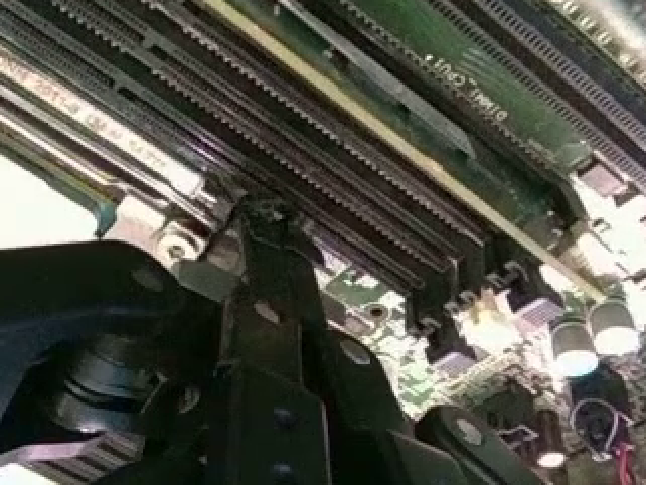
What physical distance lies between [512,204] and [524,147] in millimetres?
12

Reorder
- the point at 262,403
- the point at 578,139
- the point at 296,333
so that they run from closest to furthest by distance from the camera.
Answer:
the point at 262,403 < the point at 296,333 < the point at 578,139

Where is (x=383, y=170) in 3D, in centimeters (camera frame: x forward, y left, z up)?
(14.7, -1.0, 1.3)

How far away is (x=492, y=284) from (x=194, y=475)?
0.083m

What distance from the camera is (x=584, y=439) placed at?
174 mm

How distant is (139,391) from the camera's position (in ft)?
0.371

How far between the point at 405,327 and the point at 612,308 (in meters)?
0.041

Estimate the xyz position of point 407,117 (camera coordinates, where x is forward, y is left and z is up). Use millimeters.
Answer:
(139, -14, 21)

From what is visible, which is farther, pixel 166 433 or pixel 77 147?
pixel 77 147

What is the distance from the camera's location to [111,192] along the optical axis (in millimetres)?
152

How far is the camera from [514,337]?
15.2 centimetres

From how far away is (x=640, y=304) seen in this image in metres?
0.169

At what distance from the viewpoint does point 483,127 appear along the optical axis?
14.4 centimetres

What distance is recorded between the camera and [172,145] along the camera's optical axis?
14.7cm

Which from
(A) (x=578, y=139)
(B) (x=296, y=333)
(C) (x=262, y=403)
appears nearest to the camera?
(C) (x=262, y=403)

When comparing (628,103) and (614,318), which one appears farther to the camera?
(614,318)

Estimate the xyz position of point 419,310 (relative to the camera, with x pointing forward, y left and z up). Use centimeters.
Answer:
(16.2, -1.9, -1.4)

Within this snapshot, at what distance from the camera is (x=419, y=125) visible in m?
0.139

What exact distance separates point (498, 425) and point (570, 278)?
5.3cm

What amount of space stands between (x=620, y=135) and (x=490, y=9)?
0.105 ft

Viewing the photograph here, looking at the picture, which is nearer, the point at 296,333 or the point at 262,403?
the point at 262,403

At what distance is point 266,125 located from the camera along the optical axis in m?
0.143
